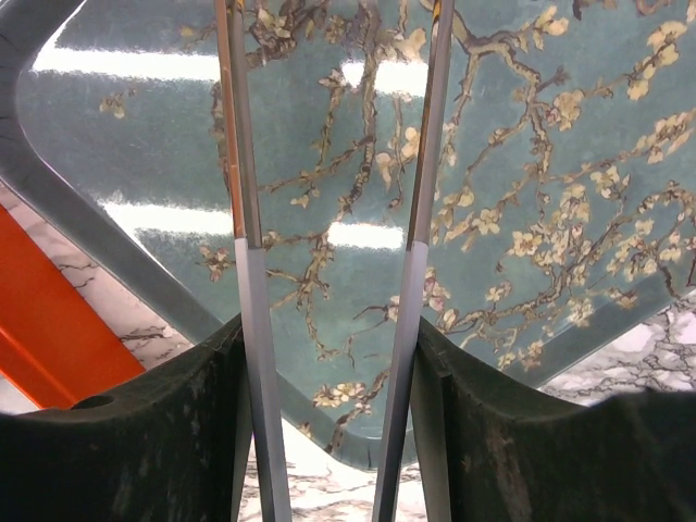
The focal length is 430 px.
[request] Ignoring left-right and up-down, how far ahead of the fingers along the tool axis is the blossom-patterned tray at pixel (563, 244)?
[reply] 7.9 centimetres
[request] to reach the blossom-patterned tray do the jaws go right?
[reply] Yes
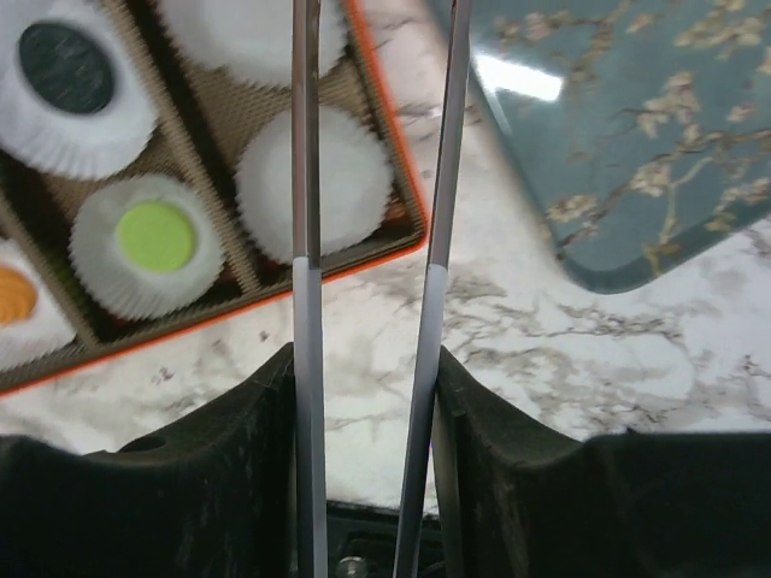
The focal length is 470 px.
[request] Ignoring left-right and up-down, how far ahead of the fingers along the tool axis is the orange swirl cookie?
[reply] 11.2 centimetres
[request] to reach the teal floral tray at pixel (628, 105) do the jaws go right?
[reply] Yes
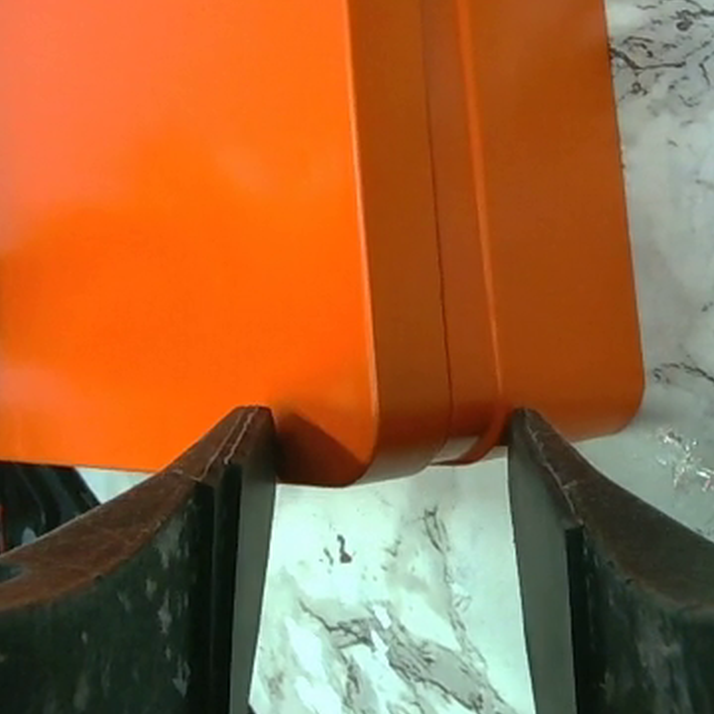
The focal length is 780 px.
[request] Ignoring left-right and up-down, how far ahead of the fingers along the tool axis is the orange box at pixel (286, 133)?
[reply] 3.7 centimetres
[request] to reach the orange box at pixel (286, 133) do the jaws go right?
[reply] No
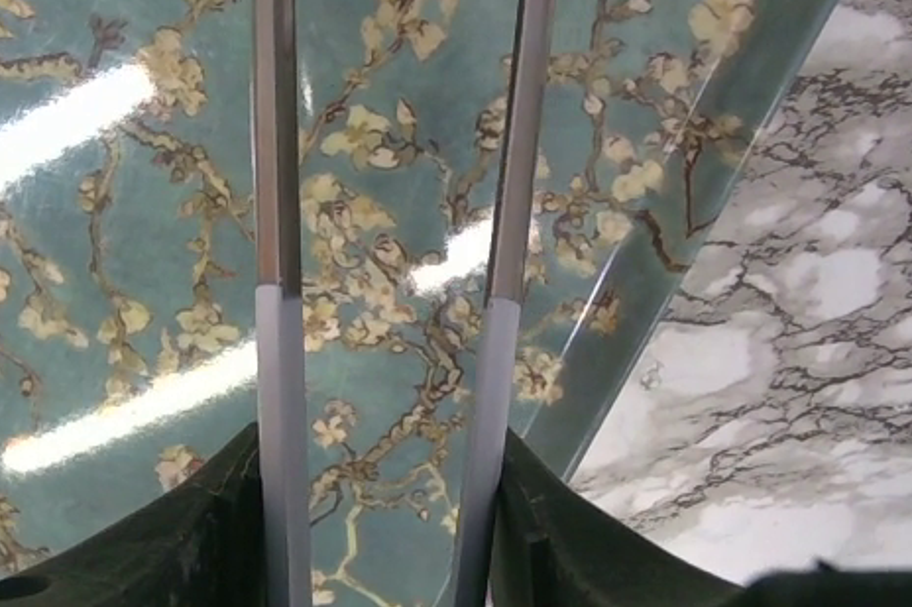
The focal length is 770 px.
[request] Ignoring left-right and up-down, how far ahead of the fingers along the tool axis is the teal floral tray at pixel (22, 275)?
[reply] 5.8 centimetres
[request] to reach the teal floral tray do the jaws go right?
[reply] No
